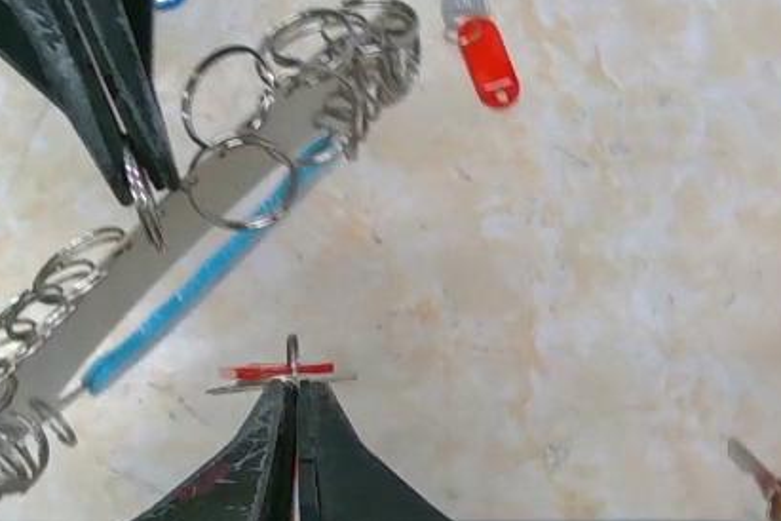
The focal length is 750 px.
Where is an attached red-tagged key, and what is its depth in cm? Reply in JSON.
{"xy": [483, 50], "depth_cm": 36.9}
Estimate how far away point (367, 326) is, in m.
0.342
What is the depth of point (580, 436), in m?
0.340
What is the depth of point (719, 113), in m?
0.376
